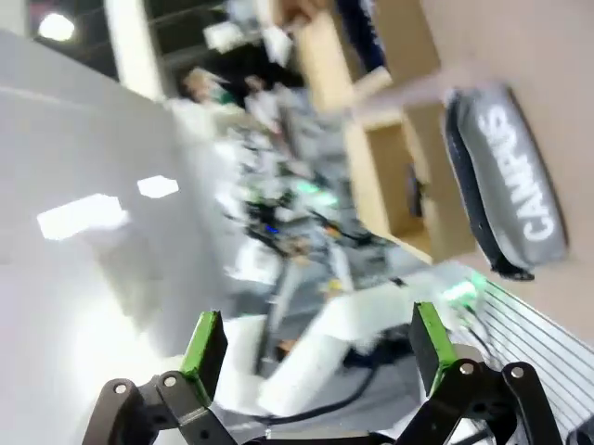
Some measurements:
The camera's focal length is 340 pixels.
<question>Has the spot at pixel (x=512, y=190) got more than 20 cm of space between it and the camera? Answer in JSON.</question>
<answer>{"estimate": true}</answer>
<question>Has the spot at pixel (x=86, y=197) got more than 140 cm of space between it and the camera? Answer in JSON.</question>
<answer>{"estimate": true}</answer>
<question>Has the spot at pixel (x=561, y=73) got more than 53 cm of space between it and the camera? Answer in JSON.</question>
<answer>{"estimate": false}</answer>
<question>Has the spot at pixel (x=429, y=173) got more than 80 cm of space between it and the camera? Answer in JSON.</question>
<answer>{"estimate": false}</answer>
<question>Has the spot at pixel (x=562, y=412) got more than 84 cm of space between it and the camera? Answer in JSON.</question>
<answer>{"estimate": false}</answer>
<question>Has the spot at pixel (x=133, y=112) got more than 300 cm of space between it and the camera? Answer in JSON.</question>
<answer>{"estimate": true}</answer>
